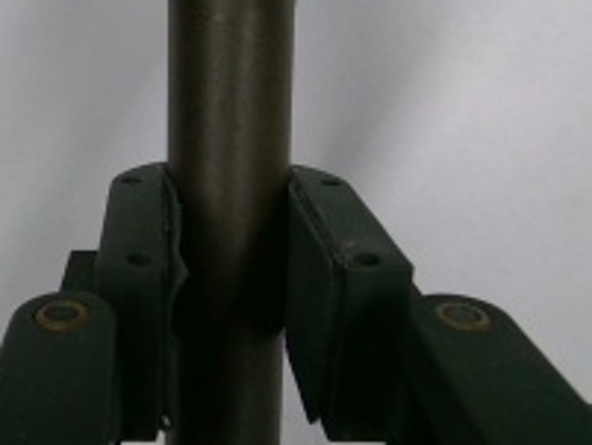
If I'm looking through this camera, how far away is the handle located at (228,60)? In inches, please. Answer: Somewhere near 3.2 in.
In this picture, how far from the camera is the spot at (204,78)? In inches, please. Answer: Depth: 3.2 in.
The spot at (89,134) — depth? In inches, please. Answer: Roughly 6.3 in.
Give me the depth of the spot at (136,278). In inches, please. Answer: Estimated at 2.8 in.
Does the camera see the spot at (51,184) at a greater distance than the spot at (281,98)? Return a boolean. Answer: True
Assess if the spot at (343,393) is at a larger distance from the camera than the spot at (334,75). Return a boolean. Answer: False
